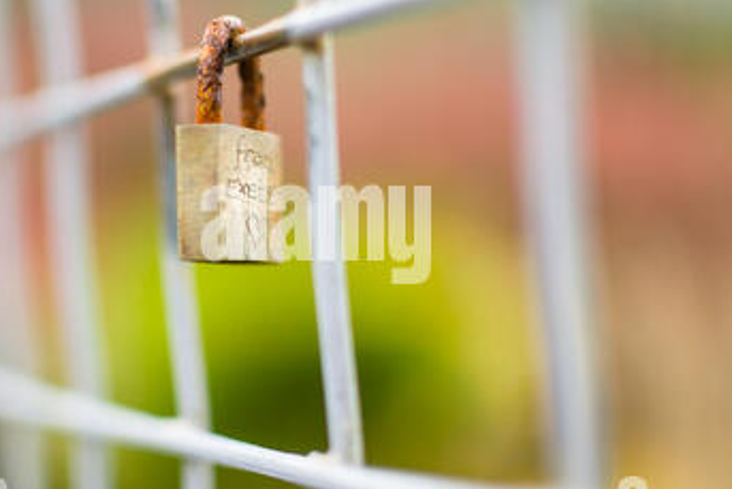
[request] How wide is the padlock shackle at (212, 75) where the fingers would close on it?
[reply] about 1.4 centimeters
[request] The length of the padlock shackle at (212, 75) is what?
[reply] about 2.5 centimeters
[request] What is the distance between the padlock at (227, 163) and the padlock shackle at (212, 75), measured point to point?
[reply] about 2.7 centimeters
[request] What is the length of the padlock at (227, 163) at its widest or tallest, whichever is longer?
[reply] about 5.0 centimeters
